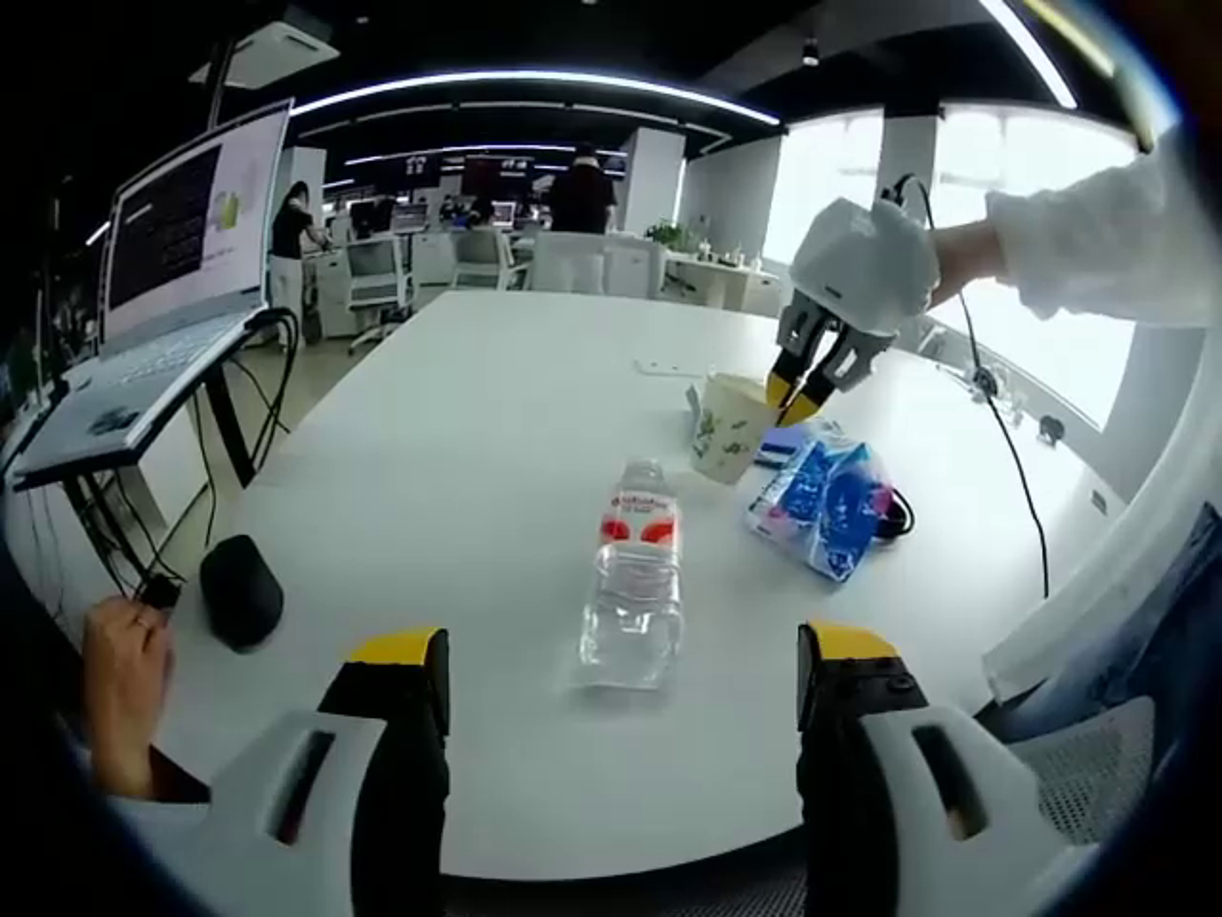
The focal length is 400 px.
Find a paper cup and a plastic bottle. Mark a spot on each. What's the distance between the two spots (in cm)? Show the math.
Paper cup: at (736, 415), depth: about 31.4 cm
Plastic bottle: at (634, 610), depth: about 20.0 cm
Difference across the image: about 14.1 cm
Depth difference = 31.4 - 20.0 = 11.4 cm
Distance = sqrt(difference across the image^2 + depth difference^2) = sqrt(14.1^2 + 11.4^2) = 18.1 cm
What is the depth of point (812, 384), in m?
0.28
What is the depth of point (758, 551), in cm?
30.5
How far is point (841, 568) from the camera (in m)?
0.28
